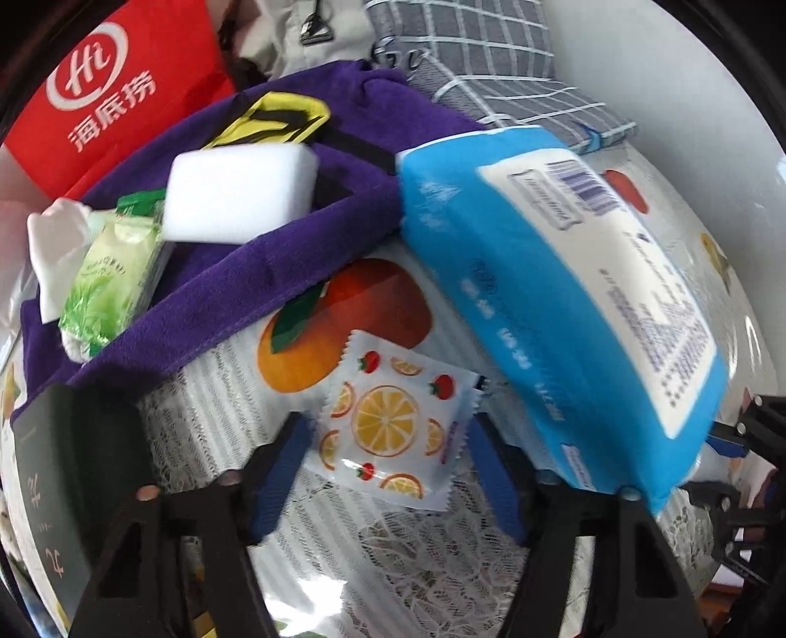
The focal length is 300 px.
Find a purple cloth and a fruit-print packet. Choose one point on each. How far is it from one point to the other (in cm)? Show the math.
Purple cloth: pixel (214, 291), depth ≈ 10.6 cm
Fruit-print packet: pixel (397, 412), depth ≈ 12.1 cm
Gap in the image plane ≈ 8.9 cm
Depth gap = 12.1 − 10.6 = 1.5 cm
Total distance = √(gap in the image plane² + depth gap²) = √(8.9² + 1.5²) = 9.0 cm
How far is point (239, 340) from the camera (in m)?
0.132
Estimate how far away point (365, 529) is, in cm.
10.5
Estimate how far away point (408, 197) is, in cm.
11.3
